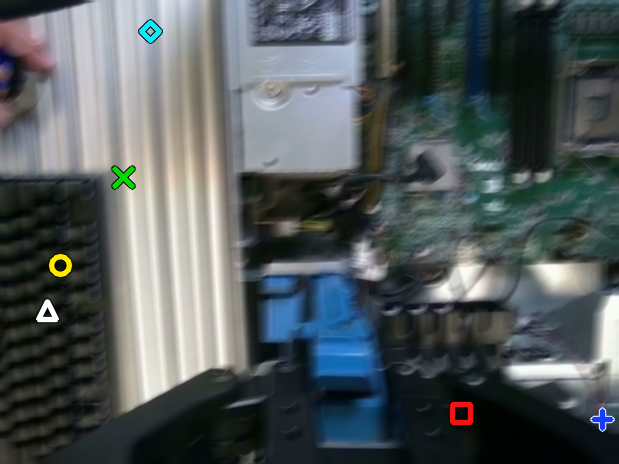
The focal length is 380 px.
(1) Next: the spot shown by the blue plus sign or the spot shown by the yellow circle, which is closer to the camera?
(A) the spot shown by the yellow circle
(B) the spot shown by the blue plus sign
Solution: (B)
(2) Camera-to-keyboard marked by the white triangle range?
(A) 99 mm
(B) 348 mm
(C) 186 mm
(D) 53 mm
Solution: (B)
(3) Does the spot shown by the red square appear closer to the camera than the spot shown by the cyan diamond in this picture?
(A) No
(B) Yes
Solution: (B)
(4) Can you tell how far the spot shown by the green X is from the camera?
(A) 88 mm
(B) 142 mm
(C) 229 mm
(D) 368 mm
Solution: (D)
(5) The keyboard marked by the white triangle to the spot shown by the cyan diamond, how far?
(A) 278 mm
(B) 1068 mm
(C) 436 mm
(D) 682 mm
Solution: (A)
